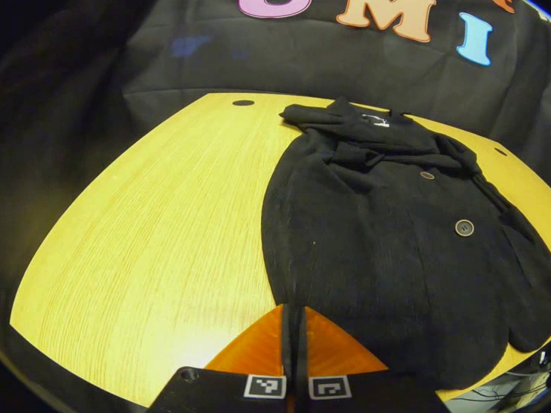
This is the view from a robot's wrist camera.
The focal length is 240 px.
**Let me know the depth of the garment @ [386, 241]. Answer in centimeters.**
18.1

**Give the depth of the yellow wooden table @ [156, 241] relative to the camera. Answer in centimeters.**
18.0

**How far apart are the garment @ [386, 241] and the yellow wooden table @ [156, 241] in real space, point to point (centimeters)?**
19.5

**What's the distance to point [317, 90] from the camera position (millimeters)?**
709

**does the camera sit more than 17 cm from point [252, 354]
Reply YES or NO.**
NO.

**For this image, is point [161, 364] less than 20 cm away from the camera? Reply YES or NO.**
YES.

